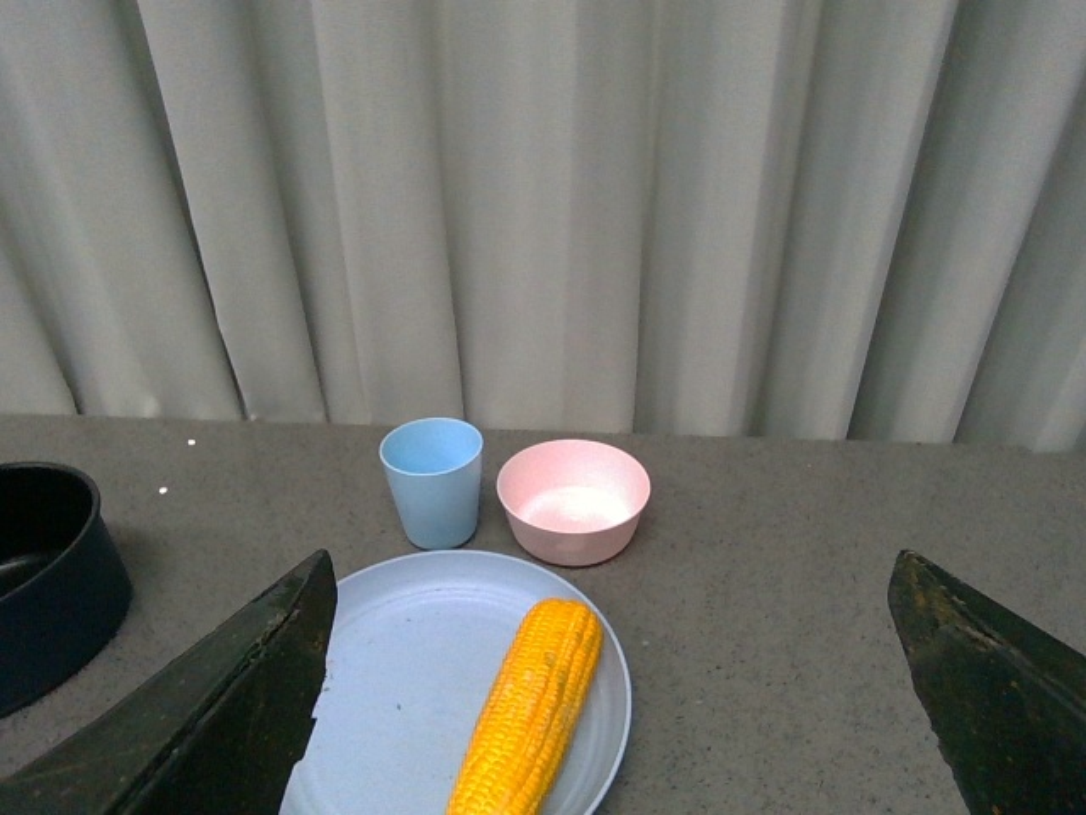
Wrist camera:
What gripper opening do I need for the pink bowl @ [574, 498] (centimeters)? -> 11.5 cm
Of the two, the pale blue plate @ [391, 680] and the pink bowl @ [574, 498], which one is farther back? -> the pink bowl
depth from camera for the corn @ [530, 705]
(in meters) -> 0.353 m
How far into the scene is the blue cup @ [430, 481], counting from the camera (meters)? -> 0.484 m
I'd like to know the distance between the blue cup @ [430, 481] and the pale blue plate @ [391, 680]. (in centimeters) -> 13.5 cm
